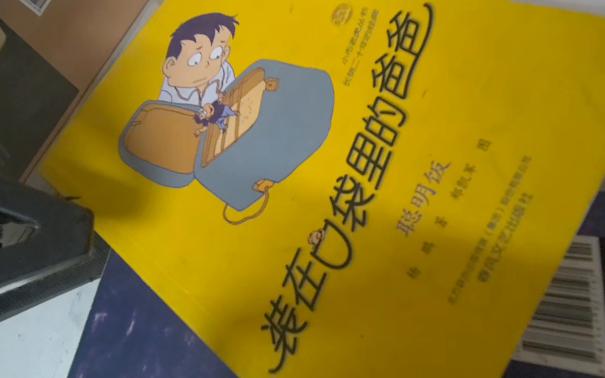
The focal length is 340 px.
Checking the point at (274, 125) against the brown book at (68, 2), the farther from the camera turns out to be the brown book at (68, 2).
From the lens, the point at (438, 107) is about 117 mm away.
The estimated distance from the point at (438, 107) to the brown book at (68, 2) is 246 mm.
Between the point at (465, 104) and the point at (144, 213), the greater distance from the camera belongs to the point at (144, 213).
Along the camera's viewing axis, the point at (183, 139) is 152 mm out.
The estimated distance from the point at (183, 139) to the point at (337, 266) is 88 mm.
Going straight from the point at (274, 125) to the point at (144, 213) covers 66 mm.
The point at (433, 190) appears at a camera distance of 108 mm.
